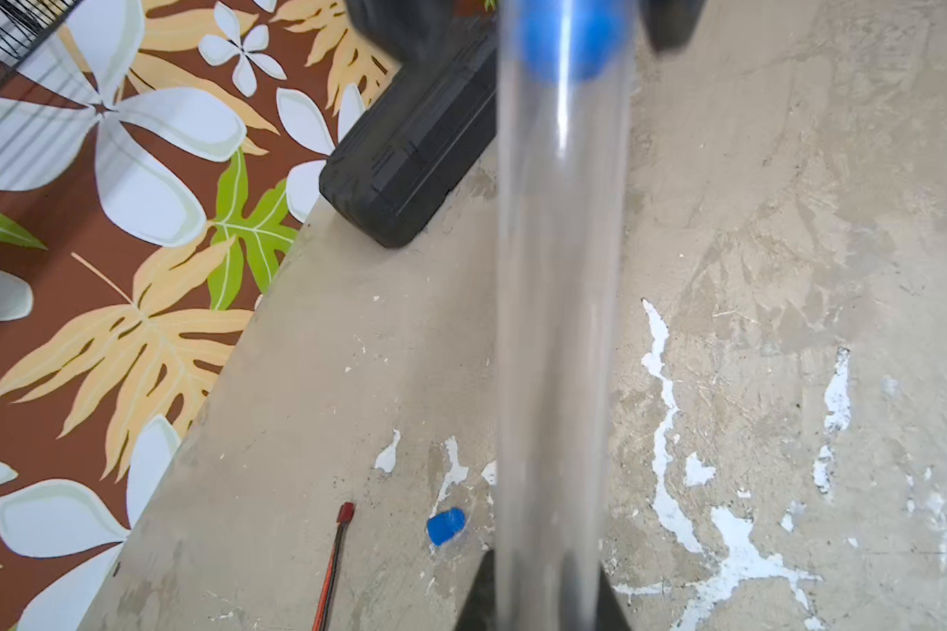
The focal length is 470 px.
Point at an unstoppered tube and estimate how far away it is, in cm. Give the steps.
Pixel: (557, 612)
Opposite edges: (497, 320), (613, 320)
Span in the image = 613 - 497 = 116 px
Real span ≈ 1.4 cm
Depth = focal length × real span / span in the image = 470 × 1.4 / 116 = 5.7 cm
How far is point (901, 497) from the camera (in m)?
0.198
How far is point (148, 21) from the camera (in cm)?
50.7
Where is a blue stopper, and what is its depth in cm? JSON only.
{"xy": [446, 523], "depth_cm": 28.5}
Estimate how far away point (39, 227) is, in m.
0.437
